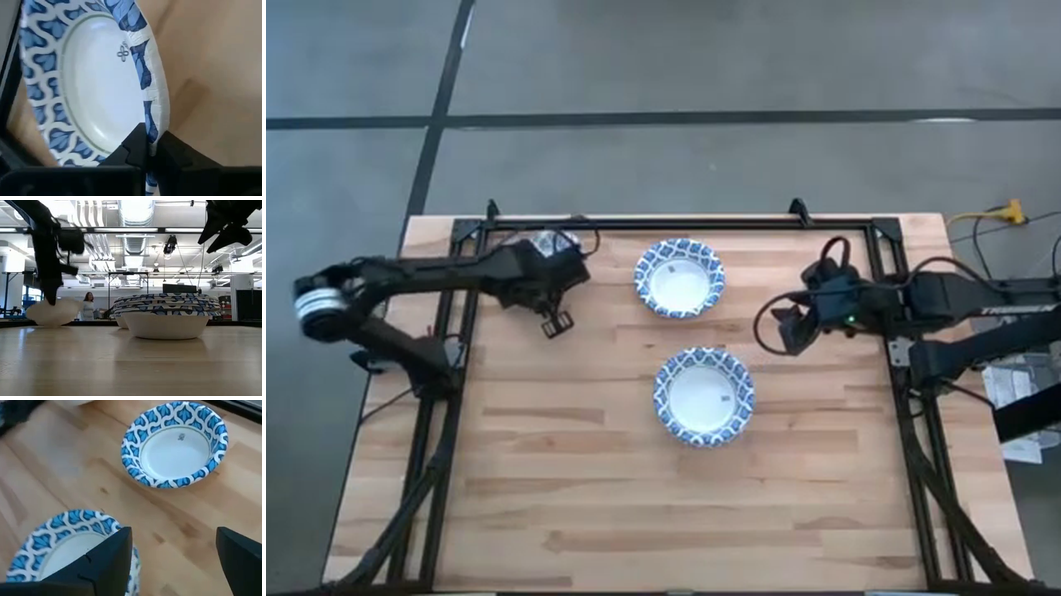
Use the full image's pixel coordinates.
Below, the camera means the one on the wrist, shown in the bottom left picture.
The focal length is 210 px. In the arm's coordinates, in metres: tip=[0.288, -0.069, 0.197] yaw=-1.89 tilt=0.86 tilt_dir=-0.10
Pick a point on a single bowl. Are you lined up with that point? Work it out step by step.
Single bowl: pixel (176, 444)
Going straight down, the gripper lands at: (204, 581)
Error right in the image ≈ -0.031 m
Error up in the image ≈ 0.248 m
Image right, in the arm's axes = (cos(yaw), sin(yaw)) = (cos(-1.89), sin(-1.89)) = (-0.314, -0.949)
Image up, in the arm's axes = (-sin(yaw), cos(yaw)) = (0.949, -0.314)
Move = error right * image right + error up * image up = -0.031 * (-0.314, -0.949) + 0.248 * (0.949, -0.314) = (0.245, -0.048) m
Goal = tip + move = (0.288, -0.069) + (0.245, -0.048) = (0.533, -0.117) m
Distance to move = sqrt(0.245^2 + (-0.048)^2) = 0.250 m
Lined up (within 0.02 m)? 0.250 >= 0.02, so no
